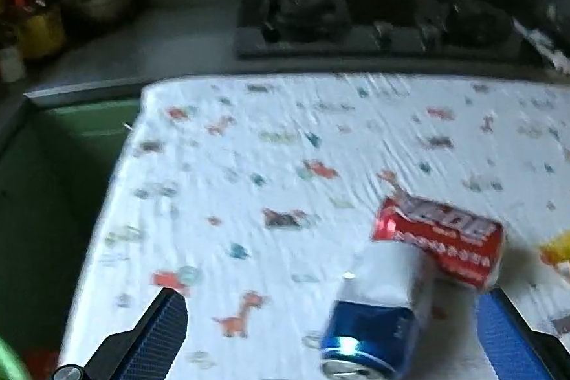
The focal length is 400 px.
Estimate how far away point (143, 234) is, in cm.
37.4
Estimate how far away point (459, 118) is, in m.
0.57
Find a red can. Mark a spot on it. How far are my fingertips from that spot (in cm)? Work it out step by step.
Where the fingertips would meet: at (332, 288), depth ≈ 13.1 cm
Red can: at (437, 243), depth ≈ 31.5 cm
Ahead = object depth - fingertip depth = 31.5 - 13.1 = 18.4 cm
Right of the fingertips ≈ 8.5 cm
Down from the fingertips ≈ 1.3 cm
Total distance = √(ahead² + right² + down²) = √(18.4² + 8.5² + 1.3²) = 20.3 cm
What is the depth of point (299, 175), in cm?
45.6
